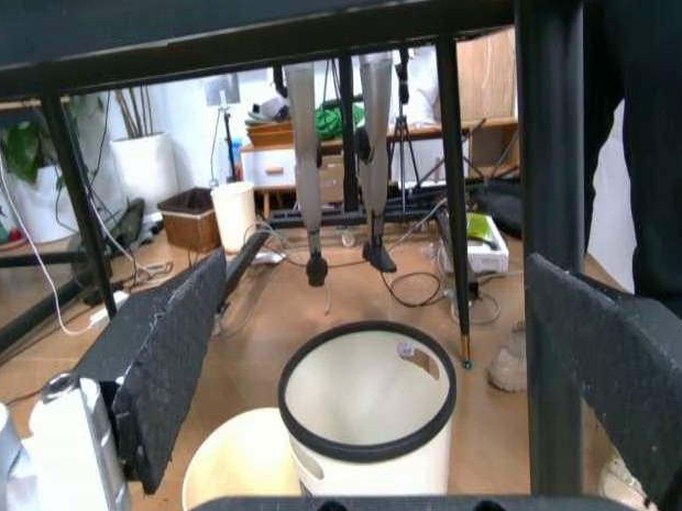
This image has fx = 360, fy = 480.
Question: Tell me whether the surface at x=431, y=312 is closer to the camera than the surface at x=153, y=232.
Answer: yes

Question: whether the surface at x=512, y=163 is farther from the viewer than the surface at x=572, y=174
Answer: yes

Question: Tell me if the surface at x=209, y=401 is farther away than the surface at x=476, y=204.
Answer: no

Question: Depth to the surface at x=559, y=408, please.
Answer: Estimated at 0.33 m.

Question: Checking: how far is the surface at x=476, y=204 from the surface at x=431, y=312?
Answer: Just about 0.96 m.

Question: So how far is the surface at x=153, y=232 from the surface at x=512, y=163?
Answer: I get 2.47 m.

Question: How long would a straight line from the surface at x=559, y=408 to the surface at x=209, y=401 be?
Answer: approx 1.07 m

